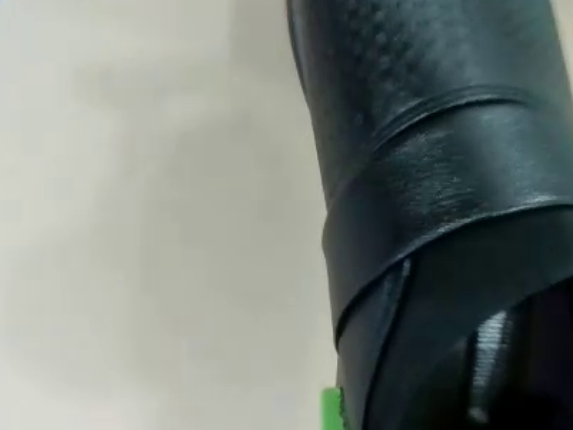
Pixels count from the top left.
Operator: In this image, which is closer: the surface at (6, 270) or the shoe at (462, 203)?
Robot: Closer: the shoe at (462, 203)
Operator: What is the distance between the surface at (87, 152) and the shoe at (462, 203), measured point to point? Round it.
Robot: Straight line: 9 inches.
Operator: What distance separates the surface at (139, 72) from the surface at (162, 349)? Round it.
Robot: approx 6 inches
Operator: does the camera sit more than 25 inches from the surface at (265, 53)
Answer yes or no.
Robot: no
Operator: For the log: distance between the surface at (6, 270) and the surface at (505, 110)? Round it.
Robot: roughly 11 inches
